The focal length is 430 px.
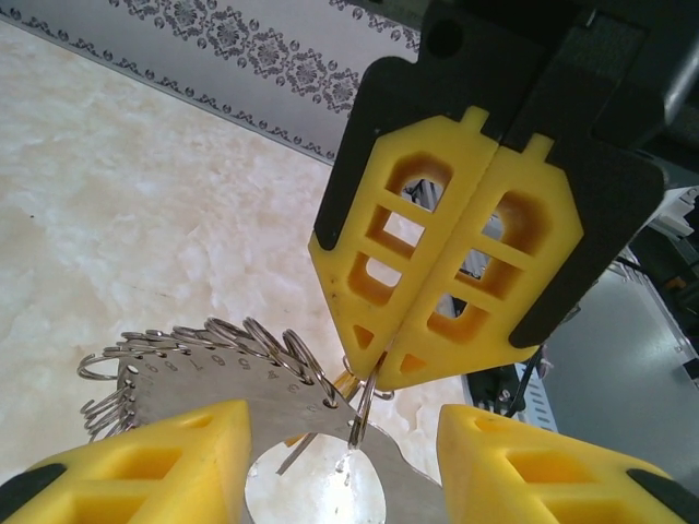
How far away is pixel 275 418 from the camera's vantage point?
12.0 cm

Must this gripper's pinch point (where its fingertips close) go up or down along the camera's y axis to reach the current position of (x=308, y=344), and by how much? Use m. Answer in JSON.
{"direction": "down", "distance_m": 0.041}

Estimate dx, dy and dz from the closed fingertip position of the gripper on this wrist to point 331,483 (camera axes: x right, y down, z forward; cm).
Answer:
(-0.9, 13.6, 24.1)

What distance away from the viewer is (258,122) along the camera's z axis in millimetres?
686

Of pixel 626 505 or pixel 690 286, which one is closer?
pixel 626 505

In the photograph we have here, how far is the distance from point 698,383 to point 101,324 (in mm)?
893

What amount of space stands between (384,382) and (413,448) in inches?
12.75

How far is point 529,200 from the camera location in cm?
7.5

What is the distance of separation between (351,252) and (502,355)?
3.8 cm

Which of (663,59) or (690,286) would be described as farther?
(690,286)

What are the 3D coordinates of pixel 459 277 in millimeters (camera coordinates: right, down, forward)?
(23, 2, 86)

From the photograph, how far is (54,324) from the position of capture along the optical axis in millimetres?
316

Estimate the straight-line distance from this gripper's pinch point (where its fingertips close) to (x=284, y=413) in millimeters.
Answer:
30

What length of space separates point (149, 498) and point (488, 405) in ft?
1.488

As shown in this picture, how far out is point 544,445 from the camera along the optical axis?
72 millimetres

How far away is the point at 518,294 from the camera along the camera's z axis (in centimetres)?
8.1

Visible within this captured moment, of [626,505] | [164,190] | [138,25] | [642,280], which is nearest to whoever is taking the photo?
[626,505]

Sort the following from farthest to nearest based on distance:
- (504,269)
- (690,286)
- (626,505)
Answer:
(690,286)
(504,269)
(626,505)

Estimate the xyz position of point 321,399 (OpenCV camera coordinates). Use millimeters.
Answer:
(-5, 35, 111)

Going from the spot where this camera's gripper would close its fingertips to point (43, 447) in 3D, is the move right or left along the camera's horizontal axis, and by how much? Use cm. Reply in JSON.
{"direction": "left", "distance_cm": 18.9}

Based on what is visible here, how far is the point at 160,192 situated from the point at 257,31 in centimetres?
29.8

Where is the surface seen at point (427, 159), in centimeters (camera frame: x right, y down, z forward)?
(1.6, -1.9, 7.9)

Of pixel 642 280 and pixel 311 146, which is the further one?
pixel 642 280

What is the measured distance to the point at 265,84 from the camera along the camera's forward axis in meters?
0.643

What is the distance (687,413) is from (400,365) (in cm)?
77.6

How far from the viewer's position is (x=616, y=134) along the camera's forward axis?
2.59 inches

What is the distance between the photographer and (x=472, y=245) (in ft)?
0.265
